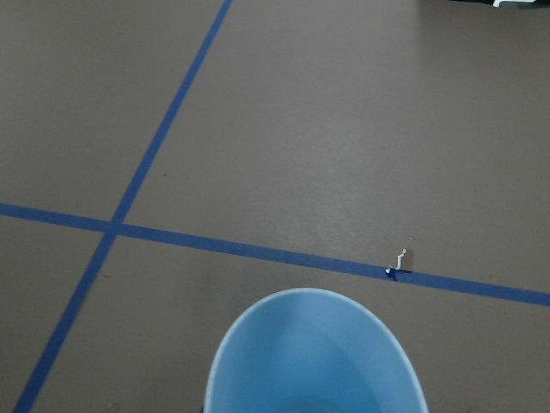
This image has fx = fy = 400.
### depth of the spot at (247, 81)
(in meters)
0.401

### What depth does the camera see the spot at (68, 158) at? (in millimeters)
337

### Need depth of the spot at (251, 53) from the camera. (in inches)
16.8

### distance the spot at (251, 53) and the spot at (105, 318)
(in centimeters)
30.3

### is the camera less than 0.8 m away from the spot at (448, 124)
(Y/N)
Y.

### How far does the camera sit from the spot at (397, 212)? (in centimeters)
31.9

